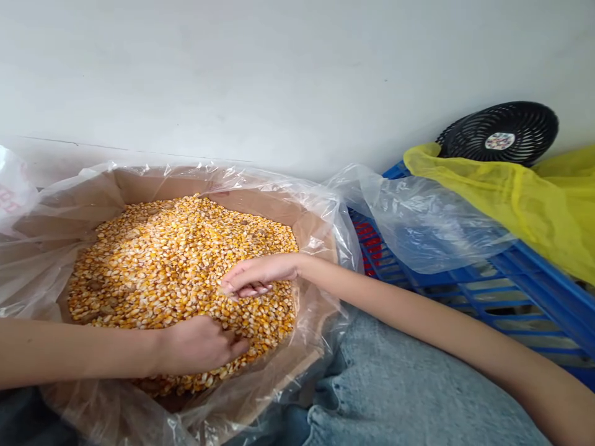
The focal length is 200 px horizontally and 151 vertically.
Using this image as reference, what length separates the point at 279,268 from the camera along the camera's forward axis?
9.57 inches

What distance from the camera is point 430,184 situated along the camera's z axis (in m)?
0.390

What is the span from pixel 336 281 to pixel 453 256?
0.167 metres

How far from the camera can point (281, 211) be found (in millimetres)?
462

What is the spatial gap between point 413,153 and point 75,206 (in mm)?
550

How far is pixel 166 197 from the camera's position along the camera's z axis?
15.33 inches

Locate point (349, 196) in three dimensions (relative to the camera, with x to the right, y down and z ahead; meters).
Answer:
(0.082, -0.062, 0.384)

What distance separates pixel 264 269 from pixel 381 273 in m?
0.331

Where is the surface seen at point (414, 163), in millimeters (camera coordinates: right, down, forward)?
(166, -122, 375)

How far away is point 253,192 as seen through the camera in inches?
16.62

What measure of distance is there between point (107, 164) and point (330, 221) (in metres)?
0.401

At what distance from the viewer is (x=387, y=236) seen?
1.122 ft

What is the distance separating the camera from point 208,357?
19.1 cm

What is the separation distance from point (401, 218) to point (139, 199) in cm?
49.8

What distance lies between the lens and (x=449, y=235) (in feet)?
1.157

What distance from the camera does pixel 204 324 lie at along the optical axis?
0.690ft

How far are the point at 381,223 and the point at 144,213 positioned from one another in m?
0.452

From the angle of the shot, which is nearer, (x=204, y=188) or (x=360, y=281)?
(x=360, y=281)

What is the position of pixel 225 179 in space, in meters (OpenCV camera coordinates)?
(-0.148, -0.123, 0.390)
